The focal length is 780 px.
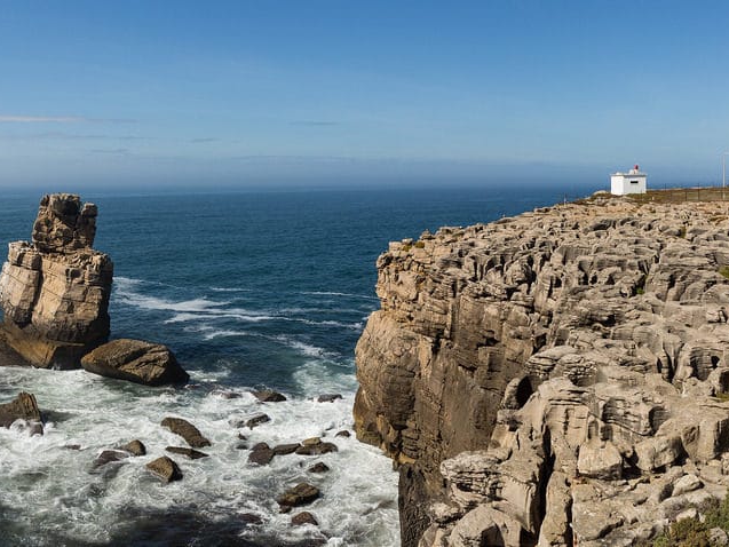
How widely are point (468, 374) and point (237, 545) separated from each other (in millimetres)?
12904

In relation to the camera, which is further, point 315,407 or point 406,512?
point 315,407

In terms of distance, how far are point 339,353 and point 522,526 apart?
143ft

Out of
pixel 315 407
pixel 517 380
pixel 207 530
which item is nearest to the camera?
pixel 517 380

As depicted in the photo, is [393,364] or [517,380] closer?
[517,380]

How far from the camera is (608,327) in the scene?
95.0 feet

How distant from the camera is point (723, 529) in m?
16.6

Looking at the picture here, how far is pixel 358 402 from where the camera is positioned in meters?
45.7

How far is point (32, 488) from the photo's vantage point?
37300 mm

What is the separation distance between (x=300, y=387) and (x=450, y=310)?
1907 centimetres

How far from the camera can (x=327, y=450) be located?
4300 cm

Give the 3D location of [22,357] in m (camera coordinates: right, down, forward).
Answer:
(-26.54, 6.54, 58.33)

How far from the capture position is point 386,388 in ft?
135

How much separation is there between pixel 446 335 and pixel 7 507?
22475 mm

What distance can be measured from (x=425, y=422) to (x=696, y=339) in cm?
1699

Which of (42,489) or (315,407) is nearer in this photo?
(42,489)

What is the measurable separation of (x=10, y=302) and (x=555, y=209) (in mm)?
44919

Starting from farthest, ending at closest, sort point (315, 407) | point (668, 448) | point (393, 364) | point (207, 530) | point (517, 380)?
point (315, 407)
point (393, 364)
point (207, 530)
point (517, 380)
point (668, 448)

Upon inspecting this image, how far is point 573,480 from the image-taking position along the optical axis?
65.0 ft

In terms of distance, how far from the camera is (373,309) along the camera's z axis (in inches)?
3090

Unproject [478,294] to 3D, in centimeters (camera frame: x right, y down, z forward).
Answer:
(525, 98, 3636)

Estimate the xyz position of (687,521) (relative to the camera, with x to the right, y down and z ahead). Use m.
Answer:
(6.79, 5.24, 16.97)

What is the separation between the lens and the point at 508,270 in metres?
36.2
